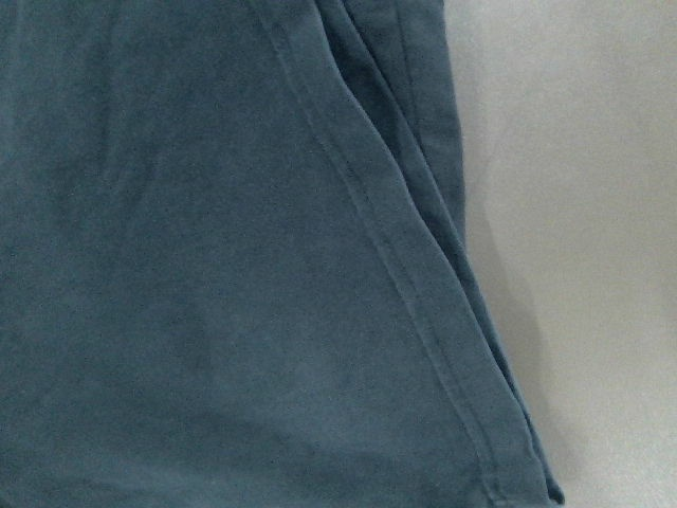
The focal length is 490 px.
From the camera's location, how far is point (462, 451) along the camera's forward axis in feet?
0.587

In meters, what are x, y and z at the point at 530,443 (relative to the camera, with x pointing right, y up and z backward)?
(0.068, -0.068, -0.173)

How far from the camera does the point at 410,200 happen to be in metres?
0.175

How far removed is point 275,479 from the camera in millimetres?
196

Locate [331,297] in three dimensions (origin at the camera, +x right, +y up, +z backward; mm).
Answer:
(-3, -17, -187)

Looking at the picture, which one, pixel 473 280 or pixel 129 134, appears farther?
pixel 129 134

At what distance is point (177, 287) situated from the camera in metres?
0.200

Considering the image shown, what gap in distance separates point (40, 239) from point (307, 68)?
136mm

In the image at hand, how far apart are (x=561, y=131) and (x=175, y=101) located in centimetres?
14.6

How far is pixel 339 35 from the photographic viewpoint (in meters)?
0.178

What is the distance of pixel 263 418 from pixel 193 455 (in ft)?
0.114

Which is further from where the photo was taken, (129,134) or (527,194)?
(129,134)

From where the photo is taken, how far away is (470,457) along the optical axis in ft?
0.587

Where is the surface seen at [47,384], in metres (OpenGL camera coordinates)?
(-0.127, -0.058, -0.213)

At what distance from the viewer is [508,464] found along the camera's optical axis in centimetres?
17.6

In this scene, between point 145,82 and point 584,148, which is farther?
point 145,82

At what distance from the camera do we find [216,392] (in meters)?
0.200

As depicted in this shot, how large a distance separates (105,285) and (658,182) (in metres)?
0.216

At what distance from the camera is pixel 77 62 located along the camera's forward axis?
0.658 feet

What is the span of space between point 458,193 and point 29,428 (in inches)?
8.17

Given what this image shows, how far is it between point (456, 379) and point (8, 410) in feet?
0.639
